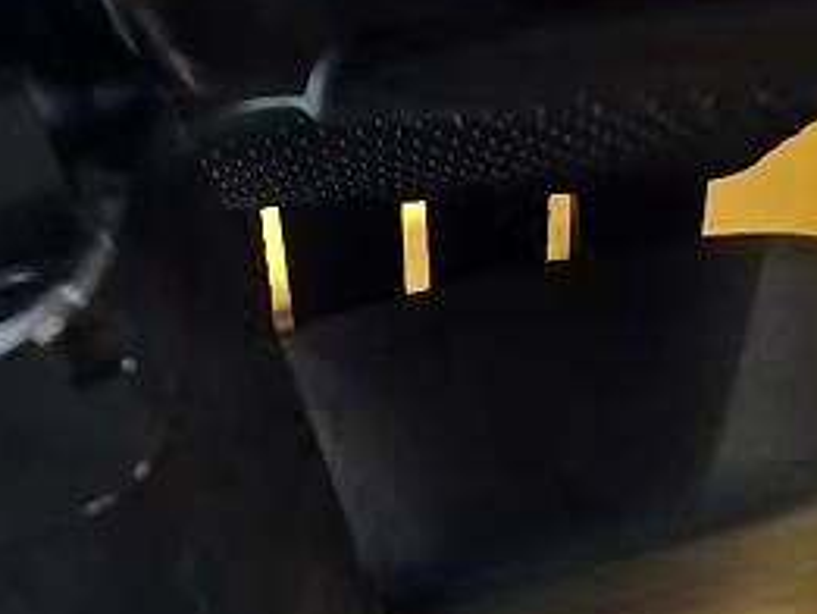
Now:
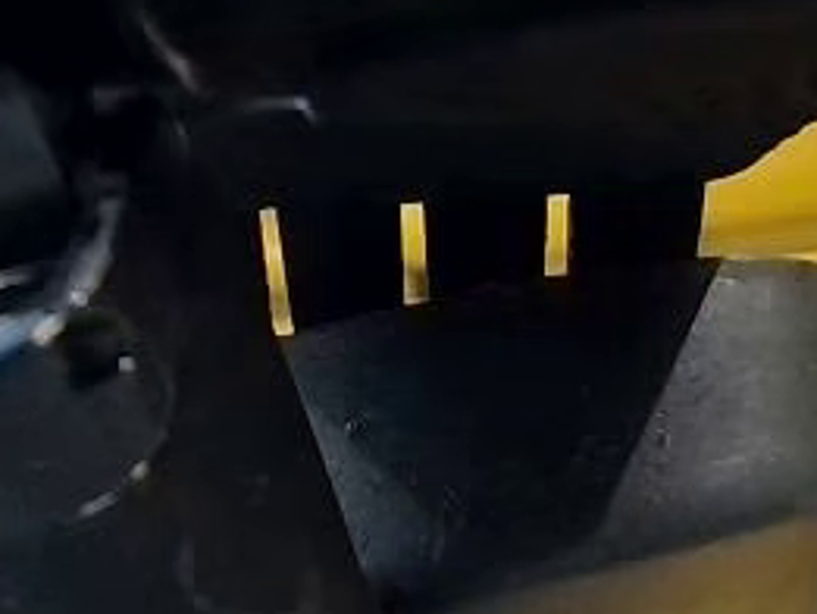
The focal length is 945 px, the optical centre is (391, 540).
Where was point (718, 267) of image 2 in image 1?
on the gripper
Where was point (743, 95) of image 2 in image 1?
on the gripper
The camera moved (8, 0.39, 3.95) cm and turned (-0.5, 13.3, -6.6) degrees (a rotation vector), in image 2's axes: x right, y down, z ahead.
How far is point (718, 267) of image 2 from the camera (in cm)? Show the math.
Match in image 1: it moves with the camera, so can't triangulate
Depth by eye ≈ 9.7 cm
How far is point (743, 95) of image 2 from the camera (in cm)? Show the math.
Match in image 1: it moves with the camera, so can't triangulate
Depth by eye ≈ 6.5 cm
